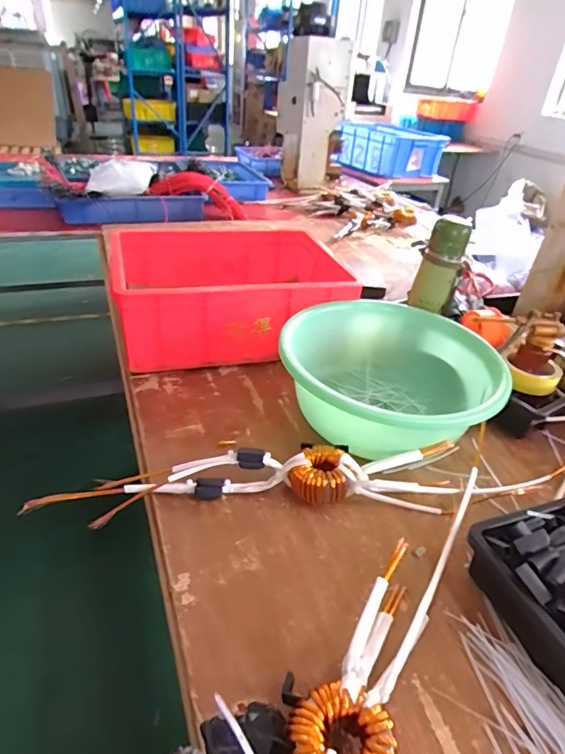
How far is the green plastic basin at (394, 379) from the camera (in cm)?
69.0
